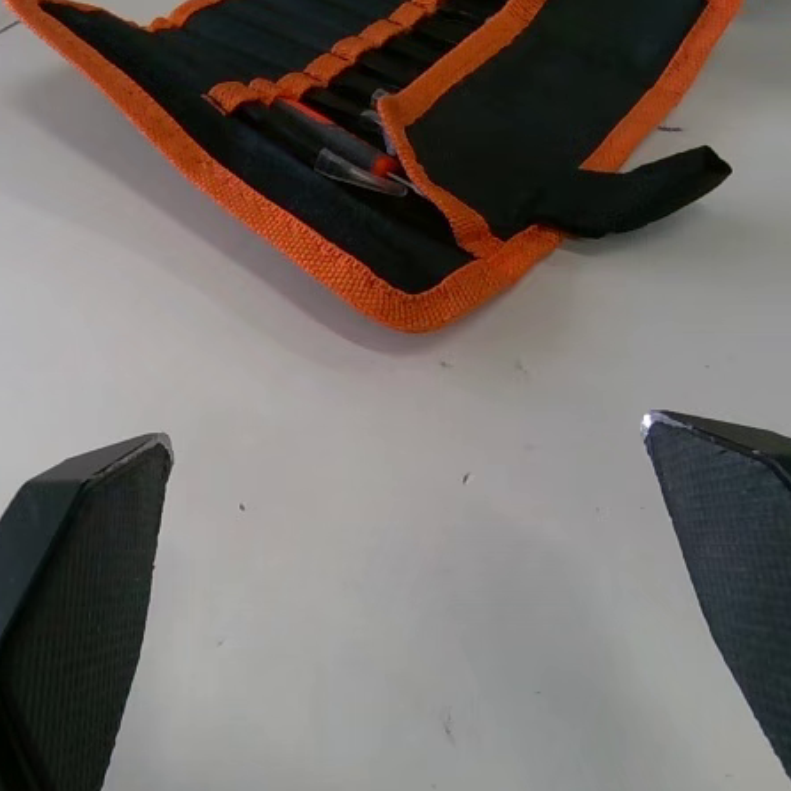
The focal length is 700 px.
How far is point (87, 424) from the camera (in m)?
0.145
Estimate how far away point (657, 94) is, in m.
0.222
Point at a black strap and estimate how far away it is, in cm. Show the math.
Location: (584, 203)
Opposite edges: (519, 217), (725, 178)
Apparent size = √((725 - 519)² + (217 - 178)²) = 210 px
Physical size ≈ 5.7 cm
Depth = focal length · physical size / apparent size = 700 · 5.7 / 210 = 19.0 cm
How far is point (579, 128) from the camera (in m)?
0.209
